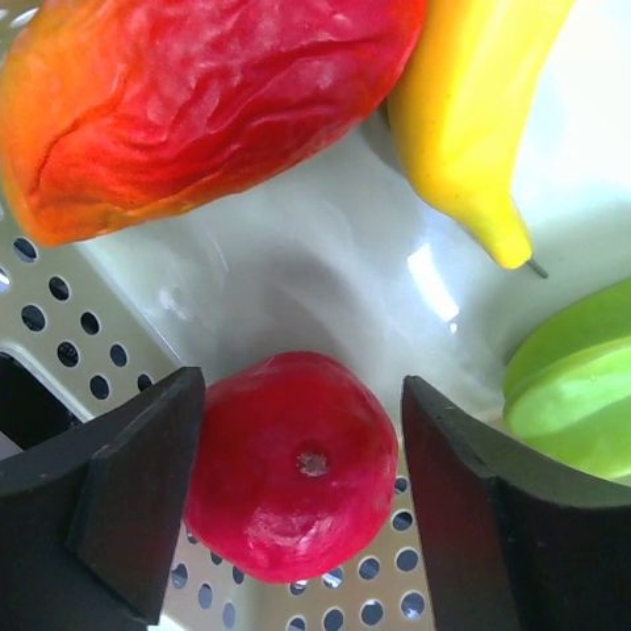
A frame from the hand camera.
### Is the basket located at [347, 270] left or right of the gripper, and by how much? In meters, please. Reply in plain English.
I need to move sideways to line up with the basket located at [347, 270], and the move is 0.016 meters right.

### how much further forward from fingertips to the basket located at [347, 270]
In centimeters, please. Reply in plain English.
In the pointing direction, the distance still to close between the jaws and the basket located at [347, 270] is 4.5 centimeters.

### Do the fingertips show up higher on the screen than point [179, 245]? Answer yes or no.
No.

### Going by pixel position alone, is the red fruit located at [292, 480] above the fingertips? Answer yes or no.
No.

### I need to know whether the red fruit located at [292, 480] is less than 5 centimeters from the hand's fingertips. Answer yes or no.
Yes

